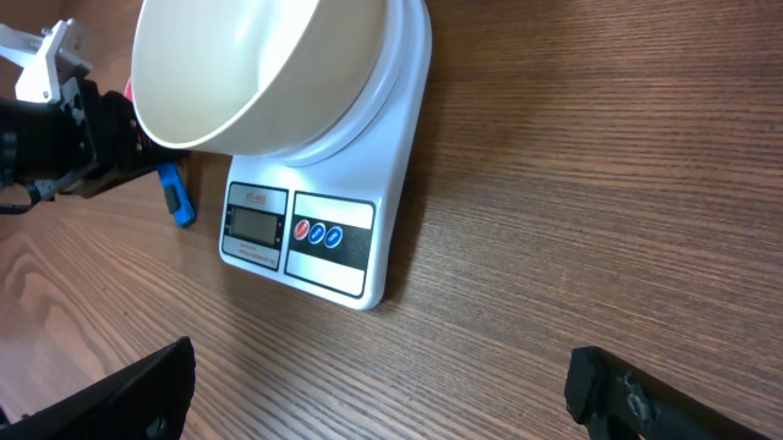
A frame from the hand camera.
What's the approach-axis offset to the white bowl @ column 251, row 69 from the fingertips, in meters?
Around 0.220 meters to go.
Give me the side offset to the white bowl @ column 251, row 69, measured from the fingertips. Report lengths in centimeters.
Just about 9.6 centimeters to the left.
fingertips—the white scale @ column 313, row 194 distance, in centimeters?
Something like 16.7 centimeters.
